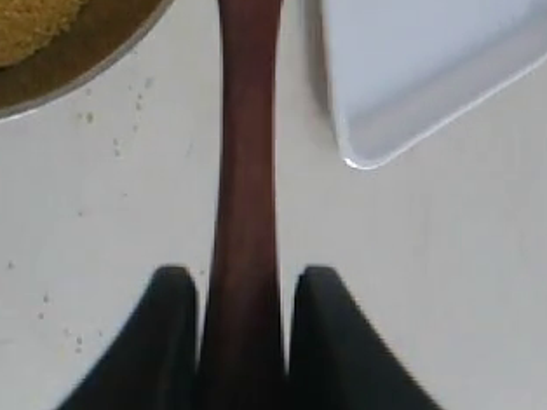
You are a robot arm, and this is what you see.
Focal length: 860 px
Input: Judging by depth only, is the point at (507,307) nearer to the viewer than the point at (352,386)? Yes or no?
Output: no
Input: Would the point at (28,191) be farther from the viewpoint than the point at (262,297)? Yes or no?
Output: yes
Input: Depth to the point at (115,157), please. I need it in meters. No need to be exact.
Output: roughly 0.32 metres
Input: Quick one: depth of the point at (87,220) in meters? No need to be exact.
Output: roughly 0.32 metres
